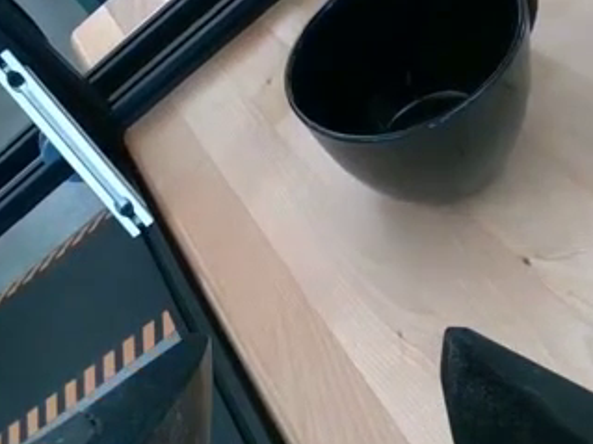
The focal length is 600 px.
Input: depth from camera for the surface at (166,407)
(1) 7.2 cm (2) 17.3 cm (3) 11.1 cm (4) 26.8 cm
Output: 1
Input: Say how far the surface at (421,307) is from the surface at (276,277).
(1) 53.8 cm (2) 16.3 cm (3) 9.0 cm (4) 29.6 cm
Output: 3
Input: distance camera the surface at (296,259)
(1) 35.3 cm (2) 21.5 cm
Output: 1
